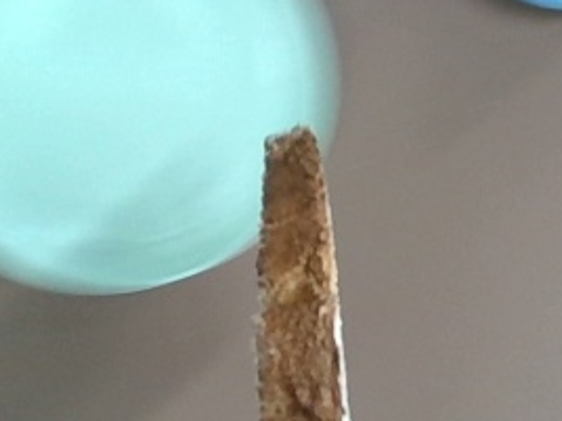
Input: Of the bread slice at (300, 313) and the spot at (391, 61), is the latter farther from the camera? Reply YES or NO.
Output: YES.
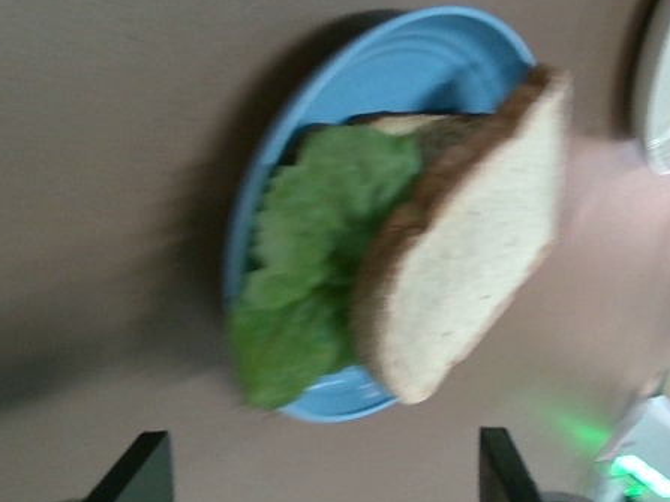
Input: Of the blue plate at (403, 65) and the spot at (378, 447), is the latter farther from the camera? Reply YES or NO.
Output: YES.
